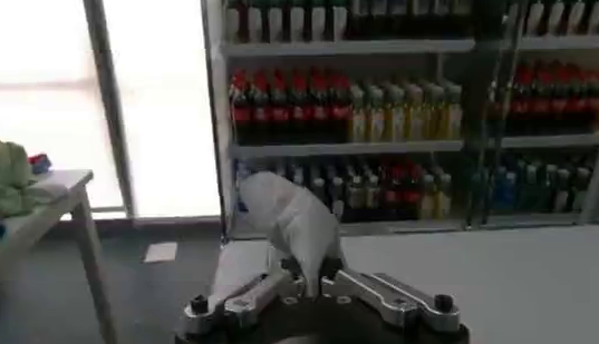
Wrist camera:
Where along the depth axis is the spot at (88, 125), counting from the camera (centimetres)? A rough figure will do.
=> around 191 cm
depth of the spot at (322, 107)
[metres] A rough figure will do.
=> around 1.34 m
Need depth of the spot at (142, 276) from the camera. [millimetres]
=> around 1757 mm
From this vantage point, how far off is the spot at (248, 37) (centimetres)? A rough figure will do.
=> around 127 cm
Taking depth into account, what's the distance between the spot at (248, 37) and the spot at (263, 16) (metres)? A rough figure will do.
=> around 0.09 m
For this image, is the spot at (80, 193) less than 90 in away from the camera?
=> yes
